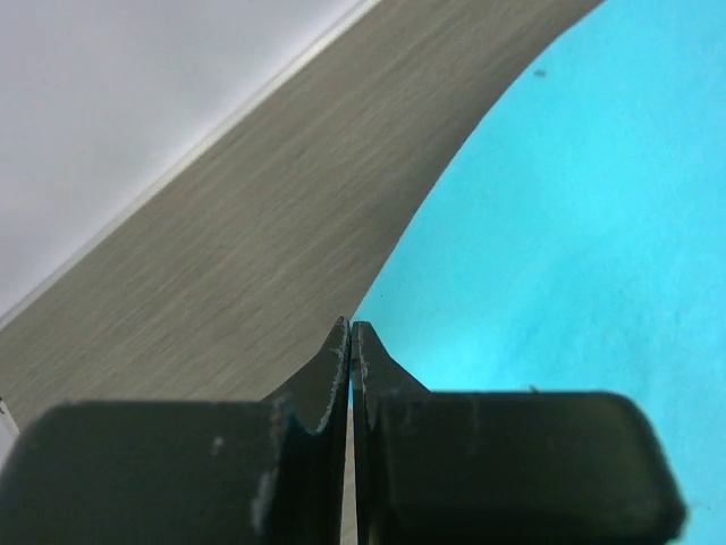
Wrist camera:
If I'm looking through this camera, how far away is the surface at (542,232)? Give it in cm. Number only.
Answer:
27
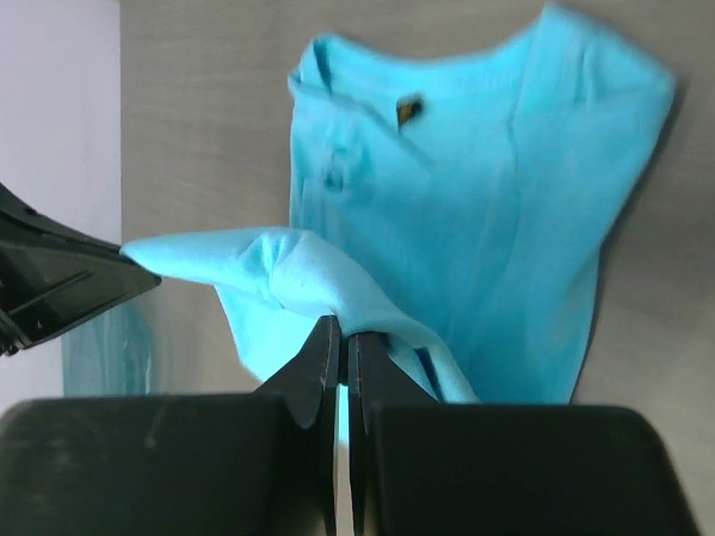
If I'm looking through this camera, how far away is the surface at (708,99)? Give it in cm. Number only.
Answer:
17
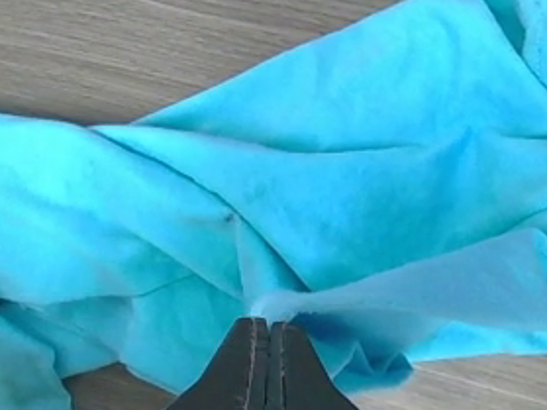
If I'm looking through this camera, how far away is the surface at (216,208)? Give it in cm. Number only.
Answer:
31
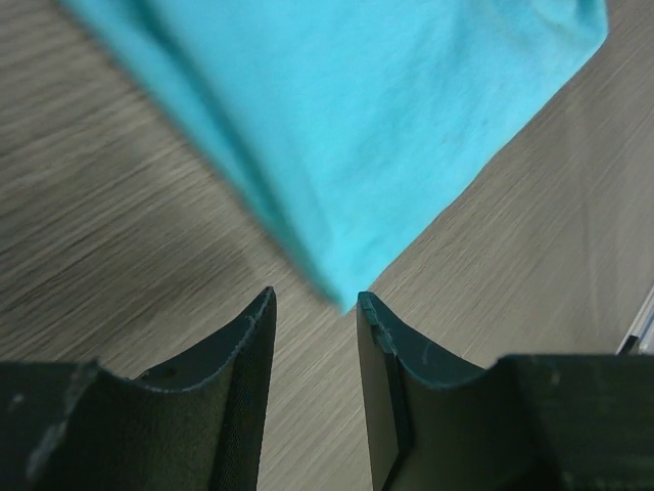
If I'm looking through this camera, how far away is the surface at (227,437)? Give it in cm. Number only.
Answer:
7
